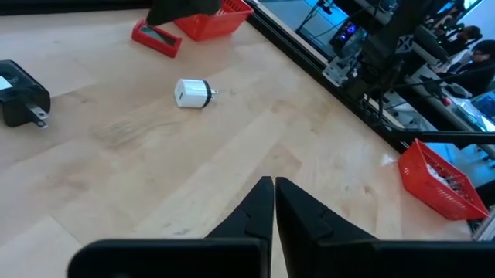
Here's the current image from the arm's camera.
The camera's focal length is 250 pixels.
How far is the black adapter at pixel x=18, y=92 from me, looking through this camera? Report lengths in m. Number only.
0.182
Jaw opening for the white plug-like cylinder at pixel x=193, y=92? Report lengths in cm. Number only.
4.5
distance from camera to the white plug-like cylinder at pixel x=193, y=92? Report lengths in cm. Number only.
29.0
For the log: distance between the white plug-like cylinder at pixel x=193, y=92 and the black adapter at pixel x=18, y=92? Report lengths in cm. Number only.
15.2
